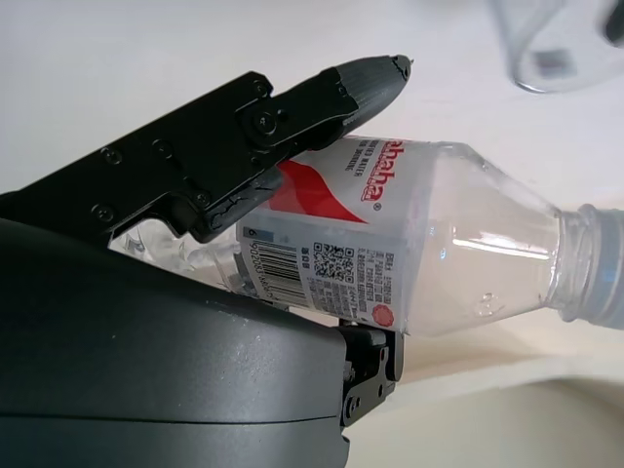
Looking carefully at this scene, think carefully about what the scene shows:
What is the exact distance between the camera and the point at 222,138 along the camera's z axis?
8.2 centimetres

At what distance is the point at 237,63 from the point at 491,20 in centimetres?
16.5

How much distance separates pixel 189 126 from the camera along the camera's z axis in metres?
0.080

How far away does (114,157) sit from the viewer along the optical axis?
73 millimetres

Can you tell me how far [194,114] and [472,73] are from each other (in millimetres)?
263

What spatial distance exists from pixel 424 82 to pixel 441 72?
0.013m

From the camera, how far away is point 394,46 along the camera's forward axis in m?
0.251

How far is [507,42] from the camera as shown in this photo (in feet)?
0.855

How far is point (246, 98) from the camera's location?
0.280 ft

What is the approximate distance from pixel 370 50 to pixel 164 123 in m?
0.209

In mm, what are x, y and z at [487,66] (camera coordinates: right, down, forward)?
(123, -123, 278)

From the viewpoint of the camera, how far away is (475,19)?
0.240 m

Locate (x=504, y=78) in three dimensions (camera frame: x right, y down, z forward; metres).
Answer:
(0.142, -0.120, 0.292)

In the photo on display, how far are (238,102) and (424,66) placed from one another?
22.6 cm

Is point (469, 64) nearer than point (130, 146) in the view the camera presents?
No

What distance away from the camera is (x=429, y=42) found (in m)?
0.252

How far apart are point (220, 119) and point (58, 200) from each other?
0.035 metres

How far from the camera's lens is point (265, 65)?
0.811 ft

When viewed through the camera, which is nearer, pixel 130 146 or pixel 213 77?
pixel 130 146

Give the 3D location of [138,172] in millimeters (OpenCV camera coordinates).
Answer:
(-35, -12, 74)
